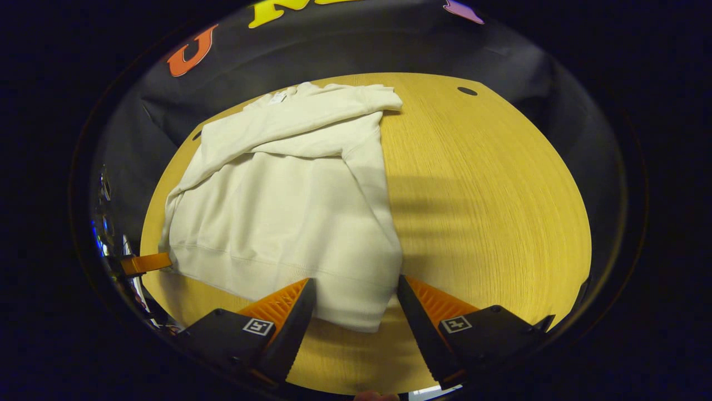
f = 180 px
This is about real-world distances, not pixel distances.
Measured point to point, pixel x=230, y=307 and pixel x=363, y=155 are 10.4 in apart.
Measured point to point, pixel x=487, y=294 and pixel x=323, y=225 are 7.3 in apart.
Measured point to point, pixel x=400, y=333 and pixel x=285, y=132 are 12.5 in apart.
